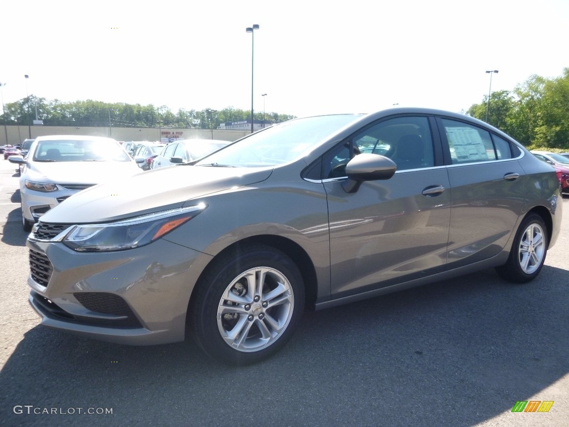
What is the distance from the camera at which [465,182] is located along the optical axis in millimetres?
3748

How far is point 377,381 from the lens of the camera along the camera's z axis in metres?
2.70

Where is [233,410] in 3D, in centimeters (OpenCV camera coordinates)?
(-27, 103, 239)

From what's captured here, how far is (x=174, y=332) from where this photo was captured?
260cm

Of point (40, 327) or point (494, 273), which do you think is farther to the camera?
point (494, 273)

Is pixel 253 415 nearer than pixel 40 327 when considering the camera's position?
Yes

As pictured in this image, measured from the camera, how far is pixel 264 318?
2871mm

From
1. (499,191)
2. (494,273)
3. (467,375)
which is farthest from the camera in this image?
(494,273)

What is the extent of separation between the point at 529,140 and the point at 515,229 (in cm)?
5903

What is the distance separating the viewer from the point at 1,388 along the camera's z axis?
101 inches

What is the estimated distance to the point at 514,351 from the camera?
123 inches

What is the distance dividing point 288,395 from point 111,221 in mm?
1379

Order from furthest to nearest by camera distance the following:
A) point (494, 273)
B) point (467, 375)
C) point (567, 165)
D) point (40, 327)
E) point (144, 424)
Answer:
1. point (567, 165)
2. point (494, 273)
3. point (40, 327)
4. point (467, 375)
5. point (144, 424)

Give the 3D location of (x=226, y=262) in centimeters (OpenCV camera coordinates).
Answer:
(-34, 28, 265)

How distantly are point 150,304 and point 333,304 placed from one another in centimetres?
126

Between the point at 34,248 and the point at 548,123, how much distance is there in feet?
183

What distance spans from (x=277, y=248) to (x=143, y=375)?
111 centimetres

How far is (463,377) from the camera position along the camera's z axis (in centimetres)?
277

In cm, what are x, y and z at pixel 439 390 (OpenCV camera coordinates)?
(88, 101, 261)

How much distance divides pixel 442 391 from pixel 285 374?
0.90 meters

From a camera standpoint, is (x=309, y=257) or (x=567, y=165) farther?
(x=567, y=165)

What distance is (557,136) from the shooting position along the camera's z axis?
47469 mm

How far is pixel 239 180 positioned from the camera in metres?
2.85
